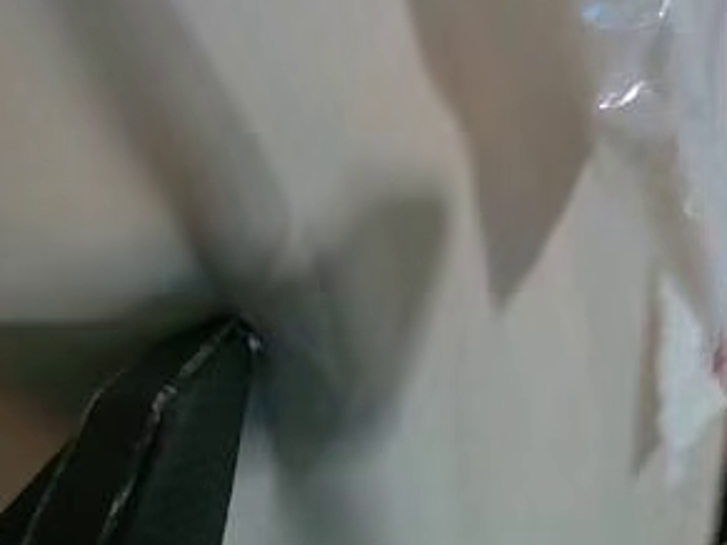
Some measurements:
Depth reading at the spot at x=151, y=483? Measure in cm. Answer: Measured from the camera, the spot at x=151, y=483 is 8.0 cm away.
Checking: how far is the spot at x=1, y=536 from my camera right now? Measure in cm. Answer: The estimated depth of the spot at x=1, y=536 from the camera is 7.7 cm.
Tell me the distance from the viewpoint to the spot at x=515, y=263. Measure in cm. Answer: In camera coordinates, the spot at x=515, y=263 has a depth of 13.7 cm.
